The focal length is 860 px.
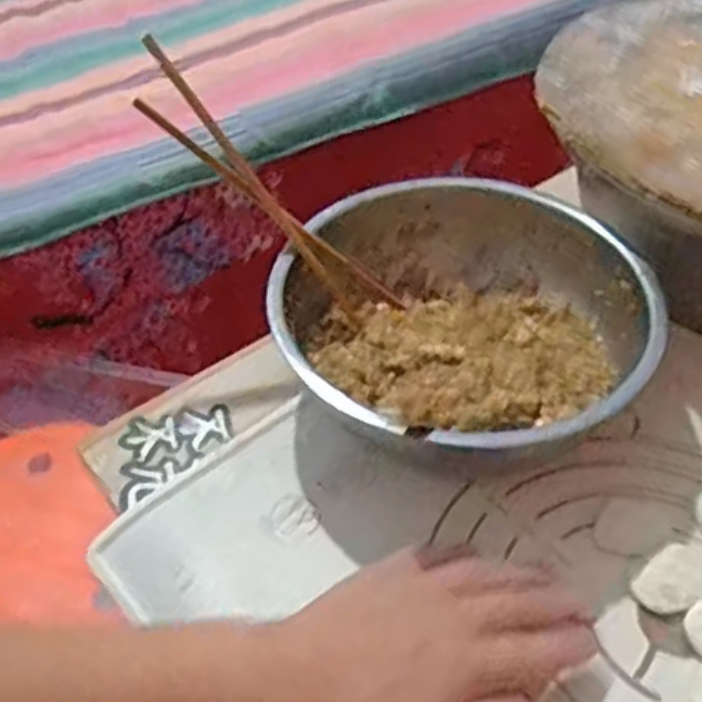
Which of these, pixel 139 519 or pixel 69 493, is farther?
pixel 69 493

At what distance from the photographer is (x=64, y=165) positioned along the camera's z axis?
2.853 ft

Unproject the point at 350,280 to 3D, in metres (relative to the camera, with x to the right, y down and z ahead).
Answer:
(-0.001, -0.052, 0.623)

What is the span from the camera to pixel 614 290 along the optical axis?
56.0cm

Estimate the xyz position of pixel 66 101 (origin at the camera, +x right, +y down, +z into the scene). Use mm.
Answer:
(-320, -279, 917)

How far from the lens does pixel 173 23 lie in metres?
1.029

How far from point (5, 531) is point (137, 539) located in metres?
0.338

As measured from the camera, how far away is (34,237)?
84.3cm

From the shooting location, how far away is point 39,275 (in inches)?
33.68

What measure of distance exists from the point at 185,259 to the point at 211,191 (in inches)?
3.41

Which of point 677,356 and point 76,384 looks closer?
point 677,356

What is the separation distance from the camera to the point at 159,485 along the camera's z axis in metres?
0.527

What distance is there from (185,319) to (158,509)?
50.5 cm

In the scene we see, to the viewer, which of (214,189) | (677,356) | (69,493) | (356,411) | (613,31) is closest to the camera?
(356,411)

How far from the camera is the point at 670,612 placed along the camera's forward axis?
0.462 m

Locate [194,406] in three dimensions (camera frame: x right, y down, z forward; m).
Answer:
(-0.104, 0.036, 0.569)

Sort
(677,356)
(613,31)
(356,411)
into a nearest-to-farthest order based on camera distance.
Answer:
(356,411) → (677,356) → (613,31)

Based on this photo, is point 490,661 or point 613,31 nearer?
point 490,661

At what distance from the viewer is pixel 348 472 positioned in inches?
20.82

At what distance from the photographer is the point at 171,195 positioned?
89.6 centimetres

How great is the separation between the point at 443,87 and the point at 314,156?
0.624ft

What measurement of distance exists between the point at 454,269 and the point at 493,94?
19.78 inches

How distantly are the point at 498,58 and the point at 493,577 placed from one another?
2.565 ft
